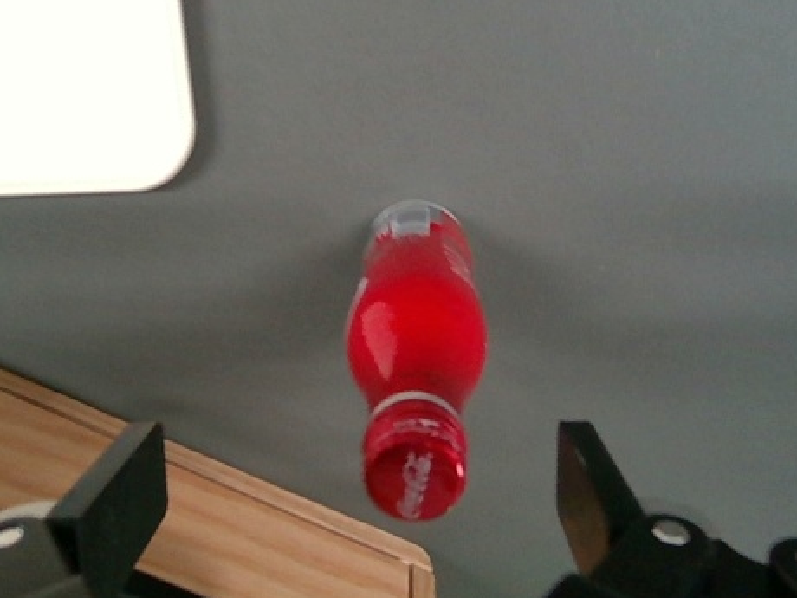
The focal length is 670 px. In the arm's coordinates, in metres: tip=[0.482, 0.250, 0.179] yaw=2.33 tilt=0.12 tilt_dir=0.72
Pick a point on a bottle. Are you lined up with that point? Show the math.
Bottle: at (416, 318)
Where the gripper would land: (369, 302)
Gap right in the image ≈ 0.016 m
Gap up in the image ≈ 0.000 m
Image right, in the arm's axes = (cos(yaw), sin(yaw)) = (cos(2.33), sin(2.33)) = (-0.688, 0.725)
Image up, in the arm's axes = (-sin(yaw), cos(yaw)) = (-0.725, -0.688)
Move = gap right * image right + gap up * image up = 0.016 * (-0.688, 0.725) + 0.000 * (-0.725, -0.688) = (-0.011, 0.012) m
New position = tip + move = (0.482, 0.250) + (-0.011, 0.012) = (0.471, 0.262) m
Distance to move = sqrt((-0.011)^2 + 0.012^2) = 0.016 m
Lined up (within 0.02 m)? 0.016 < 0.02, so yes
